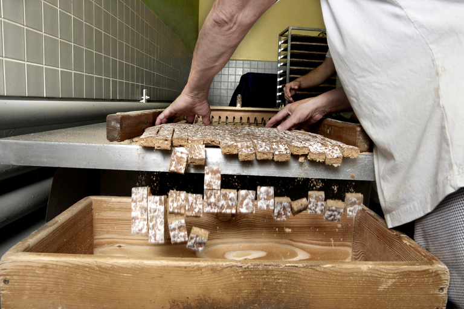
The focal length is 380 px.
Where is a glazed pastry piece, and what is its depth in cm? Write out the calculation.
Location: (139, 210)
Opposite edges: (138, 233), (141, 186)
Size in pixels = √((141 − 138)² + (233 − 186)²) = 47 px
True size ≈ 9.0 cm
Depth = focal length × true size ÷ size in pixels = 380 × 9.0 ÷ 47 = 72.8 cm
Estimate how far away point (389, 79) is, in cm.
72.4
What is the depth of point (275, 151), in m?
0.749
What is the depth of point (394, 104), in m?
0.722
